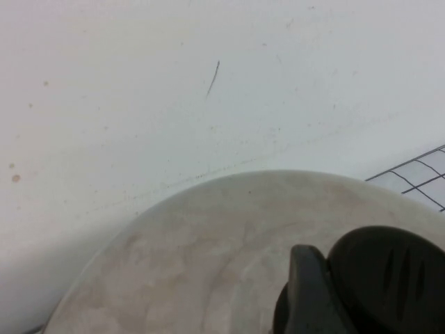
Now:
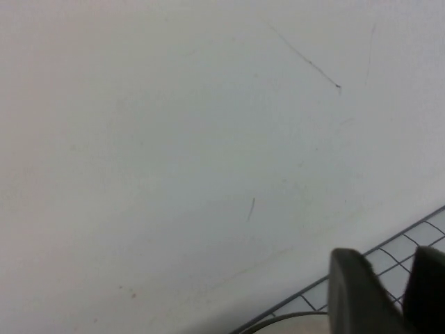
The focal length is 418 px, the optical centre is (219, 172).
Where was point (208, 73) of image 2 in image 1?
out of view
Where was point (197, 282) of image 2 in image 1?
[129, 169]
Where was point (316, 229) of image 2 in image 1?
[297, 132]
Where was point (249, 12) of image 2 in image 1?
out of view
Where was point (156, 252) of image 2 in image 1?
[65, 95]
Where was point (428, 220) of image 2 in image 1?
[418, 160]
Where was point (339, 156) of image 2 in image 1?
[342, 25]
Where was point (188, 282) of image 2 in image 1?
[116, 165]
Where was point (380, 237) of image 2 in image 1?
[365, 169]
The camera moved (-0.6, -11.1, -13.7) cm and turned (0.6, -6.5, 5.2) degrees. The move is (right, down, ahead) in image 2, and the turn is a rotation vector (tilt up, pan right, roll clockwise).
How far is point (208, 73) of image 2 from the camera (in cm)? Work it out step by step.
In image 1: out of view, so can't triangulate
Depth ≈ 32.9 cm
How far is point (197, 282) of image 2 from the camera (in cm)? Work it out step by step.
In image 1: (129, 169)
Lens distortion: small
With the camera's turn undone = (129, 169) rotated by (-0.6, 6.5, -5.2) degrees = (178, 179)
Shift in y = 179 - 282 = -103 px
Pixels from centre = 179 - 172 = 7 px
Depth = (focal length × move down - pixels from centre × move ahead) / shift = (418 × (-11.1) - 7 × (-13.7)) / (-103) = (-4639.8 - (-95.9)) / (-103) = -4543.9 / (-103) = 44.1 cm
